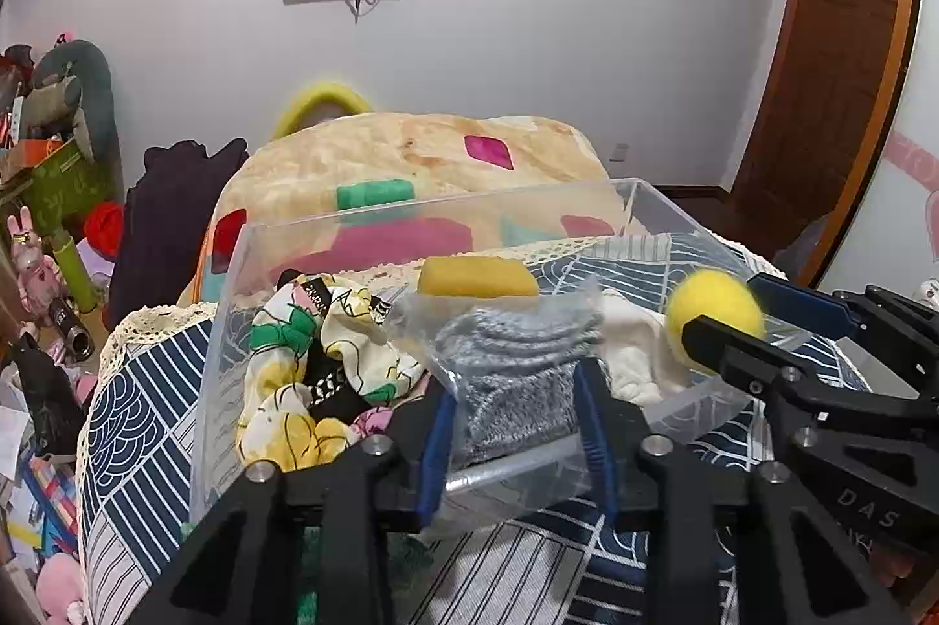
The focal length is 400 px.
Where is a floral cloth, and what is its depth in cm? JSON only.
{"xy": [305, 370], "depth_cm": 12.6}
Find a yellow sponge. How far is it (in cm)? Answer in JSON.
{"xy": [476, 279], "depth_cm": 20.8}
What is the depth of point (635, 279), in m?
0.289
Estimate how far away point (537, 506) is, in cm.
14.7
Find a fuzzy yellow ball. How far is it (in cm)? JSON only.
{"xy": [716, 305], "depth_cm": 15.6}
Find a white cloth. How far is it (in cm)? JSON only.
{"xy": [638, 350], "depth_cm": 17.9}
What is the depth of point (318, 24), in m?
1.021
